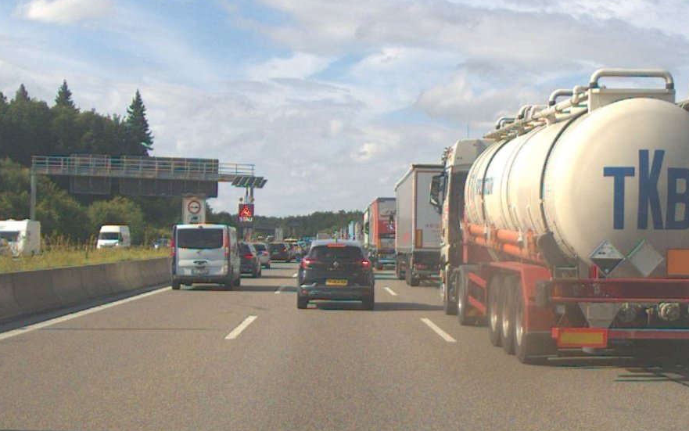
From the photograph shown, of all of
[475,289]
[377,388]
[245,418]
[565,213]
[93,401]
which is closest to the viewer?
[245,418]

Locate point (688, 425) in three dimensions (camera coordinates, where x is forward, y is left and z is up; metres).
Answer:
(10.59, -2.91, -1.70)

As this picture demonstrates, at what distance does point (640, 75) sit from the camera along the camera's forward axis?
50.7ft

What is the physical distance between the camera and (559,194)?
14.7 m

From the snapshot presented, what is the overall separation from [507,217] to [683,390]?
599 cm

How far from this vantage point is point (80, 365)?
15698 millimetres

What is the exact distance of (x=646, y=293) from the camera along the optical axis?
14.4 metres

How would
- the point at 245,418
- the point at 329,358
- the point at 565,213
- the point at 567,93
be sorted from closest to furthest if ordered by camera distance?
the point at 245,418, the point at 565,213, the point at 329,358, the point at 567,93

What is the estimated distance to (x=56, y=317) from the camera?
2537 cm

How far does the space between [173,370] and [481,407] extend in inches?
183

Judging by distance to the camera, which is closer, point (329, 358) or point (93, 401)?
point (93, 401)

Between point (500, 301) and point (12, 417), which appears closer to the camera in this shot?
point (12, 417)

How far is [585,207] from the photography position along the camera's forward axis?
1463 centimetres

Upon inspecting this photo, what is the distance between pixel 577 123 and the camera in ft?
51.6

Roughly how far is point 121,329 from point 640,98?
415 inches

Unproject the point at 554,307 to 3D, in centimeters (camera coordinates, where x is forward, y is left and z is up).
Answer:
(1563, -261, -110)

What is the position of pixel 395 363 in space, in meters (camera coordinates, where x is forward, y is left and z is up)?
(16.11, -0.65, -1.80)

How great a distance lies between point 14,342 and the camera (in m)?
19.2

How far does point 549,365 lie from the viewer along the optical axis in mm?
15962

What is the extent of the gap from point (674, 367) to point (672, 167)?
265cm

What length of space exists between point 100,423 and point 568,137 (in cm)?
719

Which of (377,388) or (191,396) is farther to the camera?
(377,388)

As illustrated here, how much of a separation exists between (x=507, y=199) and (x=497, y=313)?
1.68 m
